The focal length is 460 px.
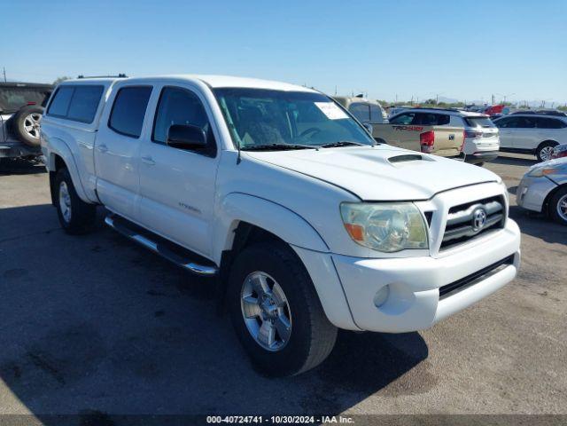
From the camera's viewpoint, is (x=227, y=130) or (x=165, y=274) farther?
(x=165, y=274)

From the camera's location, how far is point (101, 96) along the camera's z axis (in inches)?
206

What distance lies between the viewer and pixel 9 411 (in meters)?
2.66

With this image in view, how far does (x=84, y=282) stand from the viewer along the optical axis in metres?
4.49

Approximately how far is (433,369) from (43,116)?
611 centimetres

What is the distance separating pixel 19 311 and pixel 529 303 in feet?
15.1

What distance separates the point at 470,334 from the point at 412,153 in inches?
60.7

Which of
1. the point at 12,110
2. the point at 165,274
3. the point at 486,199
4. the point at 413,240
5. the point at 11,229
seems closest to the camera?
the point at 413,240

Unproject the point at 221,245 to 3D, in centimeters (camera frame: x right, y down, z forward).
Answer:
(-45, 23, 330)

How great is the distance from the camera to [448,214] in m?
2.73

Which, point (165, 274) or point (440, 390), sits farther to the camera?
point (165, 274)

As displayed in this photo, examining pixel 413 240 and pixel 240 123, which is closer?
pixel 413 240

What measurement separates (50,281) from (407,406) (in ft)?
11.6

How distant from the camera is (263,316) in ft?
10.1

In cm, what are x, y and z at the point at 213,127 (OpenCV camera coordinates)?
(-52, -65, 344)

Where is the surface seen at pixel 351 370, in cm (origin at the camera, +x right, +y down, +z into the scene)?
(47, 109, 316)

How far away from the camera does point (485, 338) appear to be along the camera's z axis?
3650 millimetres

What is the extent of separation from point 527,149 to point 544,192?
9.89 m

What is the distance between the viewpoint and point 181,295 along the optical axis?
4.25 meters

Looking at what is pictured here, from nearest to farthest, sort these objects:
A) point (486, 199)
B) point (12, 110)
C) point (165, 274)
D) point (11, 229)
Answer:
point (486, 199) → point (165, 274) → point (11, 229) → point (12, 110)

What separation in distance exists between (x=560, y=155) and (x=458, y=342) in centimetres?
911

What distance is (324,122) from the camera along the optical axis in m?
4.13

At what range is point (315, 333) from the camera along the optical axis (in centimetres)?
270
